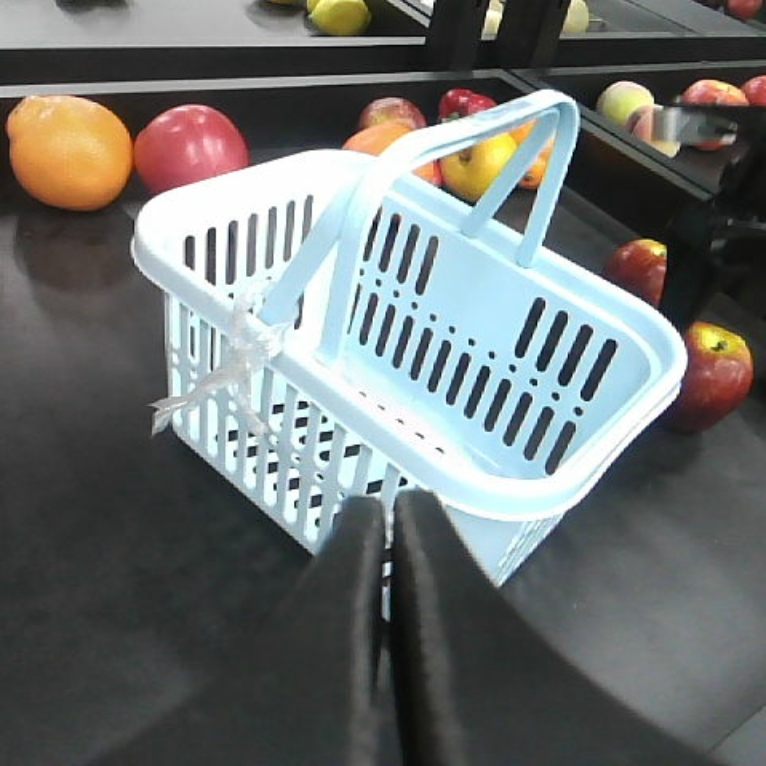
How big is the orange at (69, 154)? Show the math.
True span ≈ 9.0 cm
Edge pixels: (69, 96), (69, 208)
Apparent span = 208 - 96 = 112 px
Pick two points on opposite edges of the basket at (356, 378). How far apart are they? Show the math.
True span ≈ 28.3 cm
Edge pixels: (173, 426), (645, 304)
Apparent span = √((645 - 173)² + (426 - 304)²) = 488 px
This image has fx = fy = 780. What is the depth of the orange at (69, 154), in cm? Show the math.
Distance from the camera = focal length × true span / apparent span = 780 × 9.0 / 112 = 62.7 cm
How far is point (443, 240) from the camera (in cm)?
50.5
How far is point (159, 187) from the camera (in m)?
0.671
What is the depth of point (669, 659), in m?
0.450
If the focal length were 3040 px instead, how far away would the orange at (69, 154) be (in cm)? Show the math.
Distance from the camera = focal length × true span / apparent span = 3040 × 9.0 / 112 = 244.3 cm
